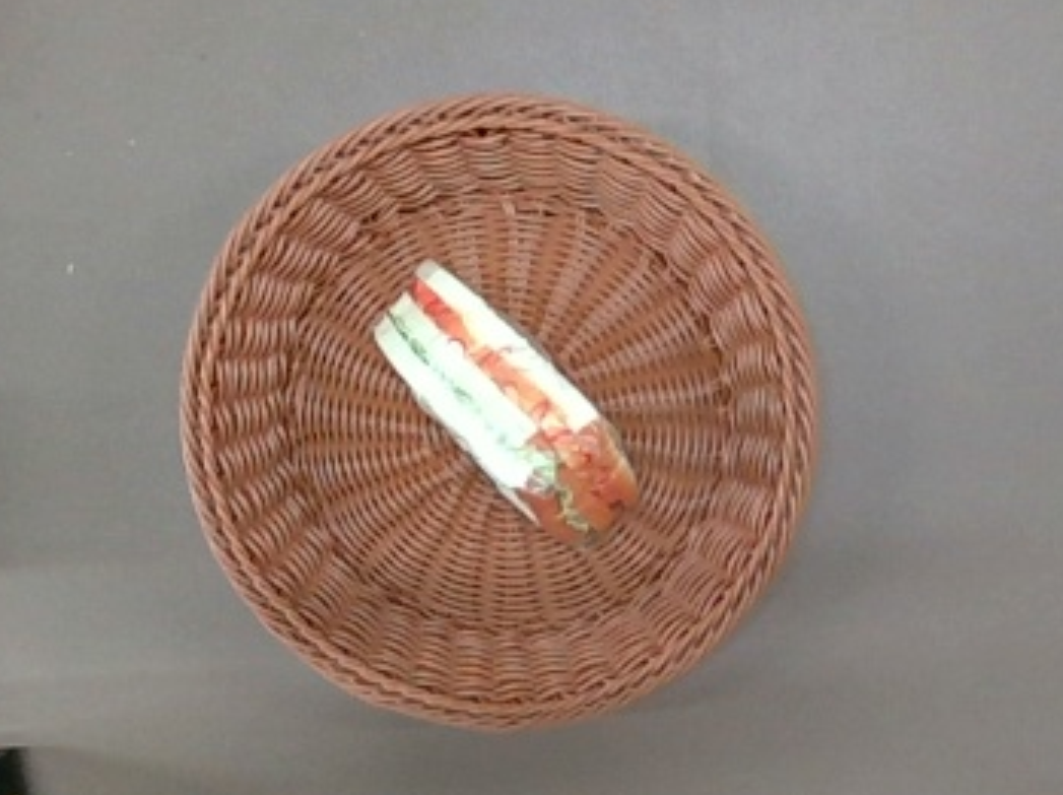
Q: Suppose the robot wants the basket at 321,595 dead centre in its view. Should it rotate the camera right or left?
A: left
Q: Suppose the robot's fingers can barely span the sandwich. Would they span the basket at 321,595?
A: no
